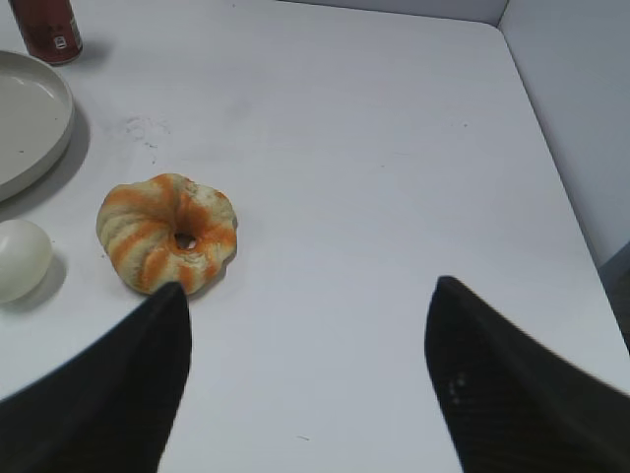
the egg near (22, 260) depth from viewpoint: 34.1 centimetres
foreground pick, point (297, 329) vs point (354, 46): Point (297, 329)
point (408, 316) depth: 38.4 centimetres
Distance (the egg near (22, 260), point (226, 371)): 16.3 centimetres
measured distance point (354, 46) to point (297, 329): 38.4 centimetres
